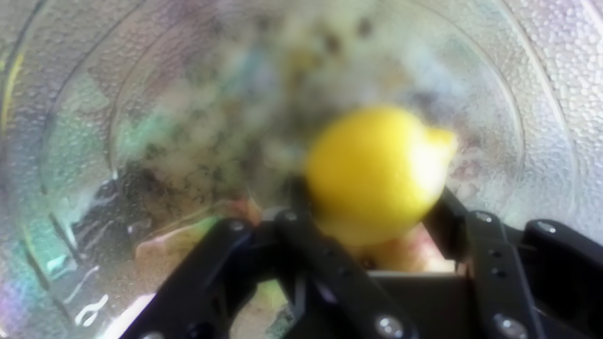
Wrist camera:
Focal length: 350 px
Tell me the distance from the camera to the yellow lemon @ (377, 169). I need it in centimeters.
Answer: 13.8 centimetres
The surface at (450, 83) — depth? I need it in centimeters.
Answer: 22.1 centimetres
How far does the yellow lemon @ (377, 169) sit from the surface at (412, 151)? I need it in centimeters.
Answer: 1.6 centimetres
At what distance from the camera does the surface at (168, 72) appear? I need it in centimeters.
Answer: 20.4 centimetres
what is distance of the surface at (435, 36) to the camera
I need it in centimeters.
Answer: 21.0 centimetres
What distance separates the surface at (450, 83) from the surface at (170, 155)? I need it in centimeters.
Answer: 18.5 centimetres
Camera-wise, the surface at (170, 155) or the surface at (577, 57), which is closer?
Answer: the surface at (577, 57)
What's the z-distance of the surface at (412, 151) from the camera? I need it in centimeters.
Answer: 13.8 centimetres
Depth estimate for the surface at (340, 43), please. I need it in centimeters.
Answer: 20.7 centimetres
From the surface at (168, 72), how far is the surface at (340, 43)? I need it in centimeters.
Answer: 10.3 centimetres
